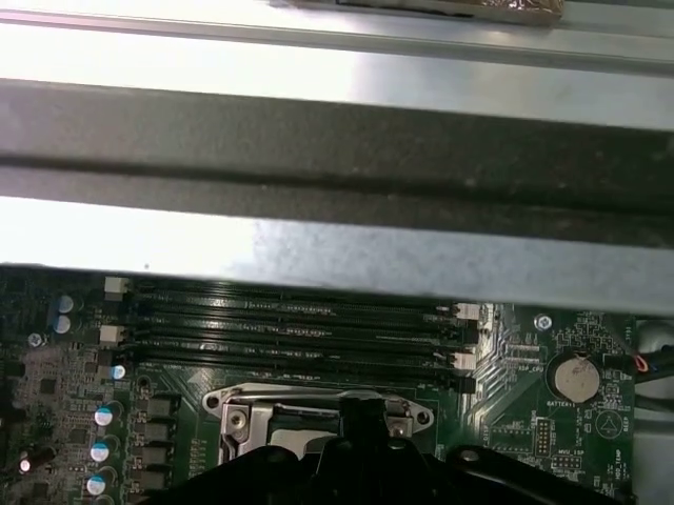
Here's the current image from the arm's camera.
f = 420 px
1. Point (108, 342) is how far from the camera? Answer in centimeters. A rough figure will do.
Around 17 cm.
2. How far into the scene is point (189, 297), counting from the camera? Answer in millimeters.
Around 188 mm.
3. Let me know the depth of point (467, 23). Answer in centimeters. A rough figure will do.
Around 23 cm.
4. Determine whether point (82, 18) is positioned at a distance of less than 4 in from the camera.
Nope.
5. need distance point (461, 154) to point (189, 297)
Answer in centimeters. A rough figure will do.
Around 17 cm.
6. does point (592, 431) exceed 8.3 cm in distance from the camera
Yep.
